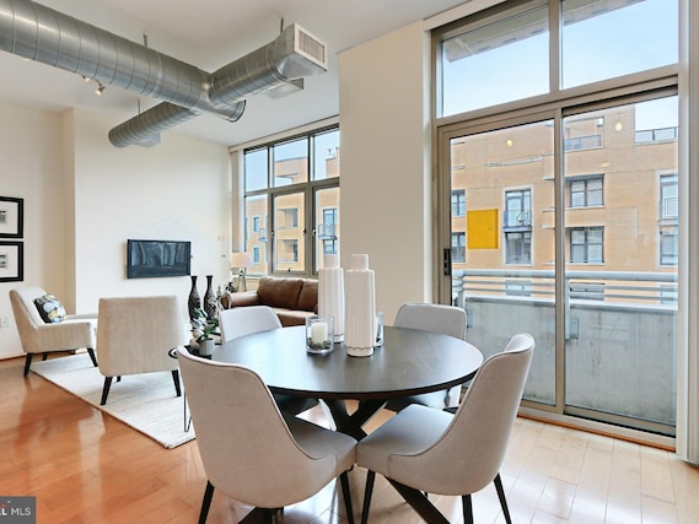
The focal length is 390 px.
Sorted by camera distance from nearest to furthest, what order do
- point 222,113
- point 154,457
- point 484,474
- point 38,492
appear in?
point 484,474 < point 38,492 < point 154,457 < point 222,113

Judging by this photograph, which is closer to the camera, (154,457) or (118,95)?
(154,457)

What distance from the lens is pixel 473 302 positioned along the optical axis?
3226 mm

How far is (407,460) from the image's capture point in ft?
4.49

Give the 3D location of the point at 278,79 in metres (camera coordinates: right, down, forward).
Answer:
(-0.56, -1.44, 3.07)

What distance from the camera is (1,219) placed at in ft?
14.8

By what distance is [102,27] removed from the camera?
3.13 metres

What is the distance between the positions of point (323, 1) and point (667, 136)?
97.3 inches

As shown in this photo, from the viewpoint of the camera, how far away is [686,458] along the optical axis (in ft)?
7.33

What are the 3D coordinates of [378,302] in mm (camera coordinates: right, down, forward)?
(258, 355, 3446)

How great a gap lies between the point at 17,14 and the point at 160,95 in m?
1.00

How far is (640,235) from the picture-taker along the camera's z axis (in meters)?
2.55

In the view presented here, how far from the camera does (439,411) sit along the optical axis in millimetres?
1773

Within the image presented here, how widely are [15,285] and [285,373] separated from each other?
490cm

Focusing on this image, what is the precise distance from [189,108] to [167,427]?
2738 millimetres

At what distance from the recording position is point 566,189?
279 cm

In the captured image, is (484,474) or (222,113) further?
(222,113)

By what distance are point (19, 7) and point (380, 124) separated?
256 centimetres

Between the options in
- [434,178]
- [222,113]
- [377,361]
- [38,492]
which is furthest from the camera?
[222,113]

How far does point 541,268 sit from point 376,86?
2.05 meters

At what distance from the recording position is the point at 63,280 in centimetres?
501

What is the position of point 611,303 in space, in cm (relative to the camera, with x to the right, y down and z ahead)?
(177, 28, 268)

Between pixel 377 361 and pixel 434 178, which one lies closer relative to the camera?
pixel 377 361
